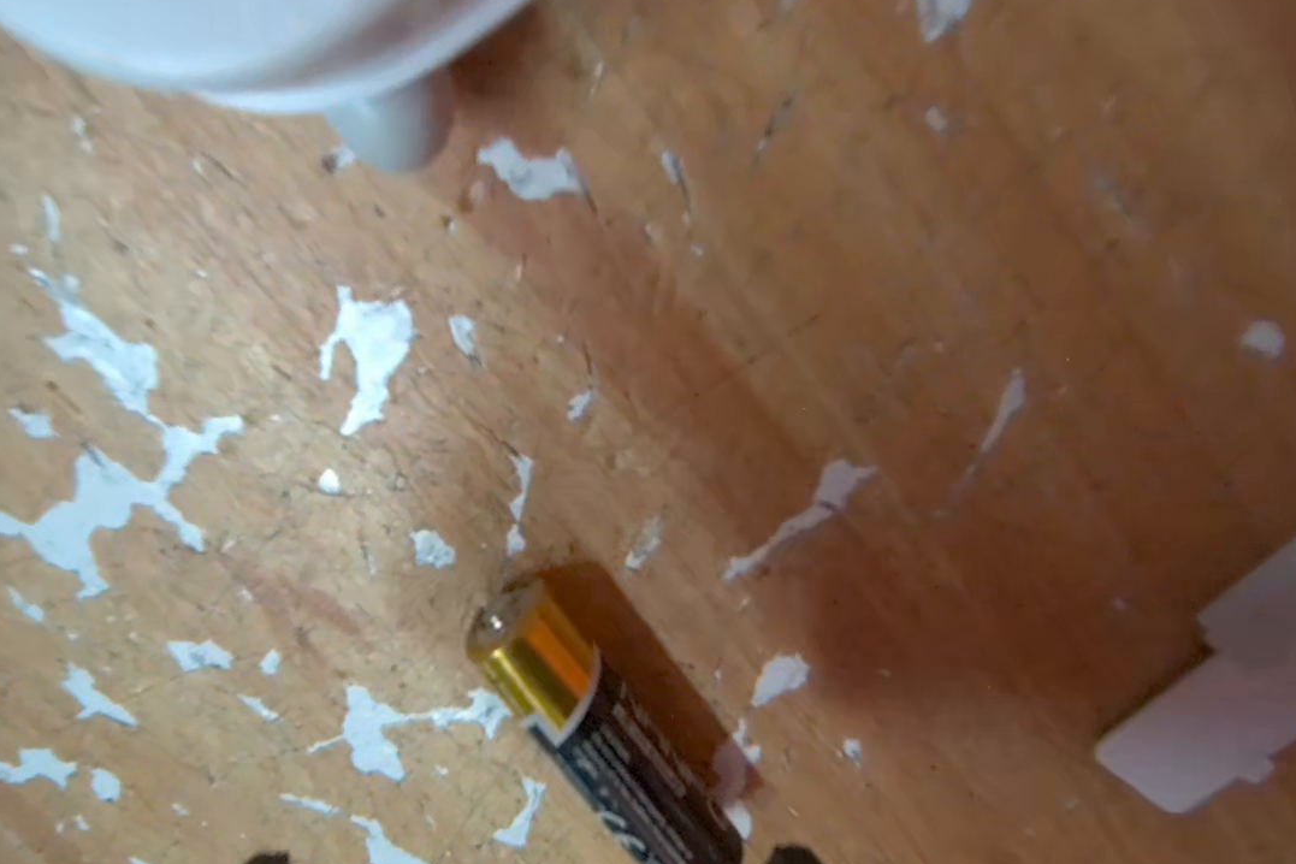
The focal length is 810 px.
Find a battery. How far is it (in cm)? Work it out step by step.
Pixel: (574, 703)
Edges: (569, 778), (647, 714)
Size in pixels = sqrt((647 - 569)^2 + (778 - 714)^2) = 101 px
Actual size ≈ 1.3 cm
Depth = focal length * actual size / size in pixels = 810 * 1.3 / 101 = 10.4 cm
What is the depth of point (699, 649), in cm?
11.6
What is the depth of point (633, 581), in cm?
11.3
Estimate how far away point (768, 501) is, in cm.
10.6
